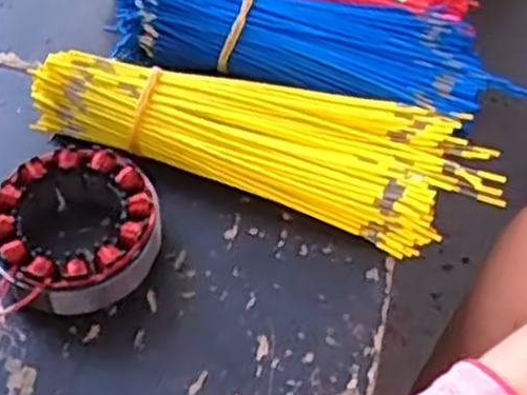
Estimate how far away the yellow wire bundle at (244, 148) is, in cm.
47.4
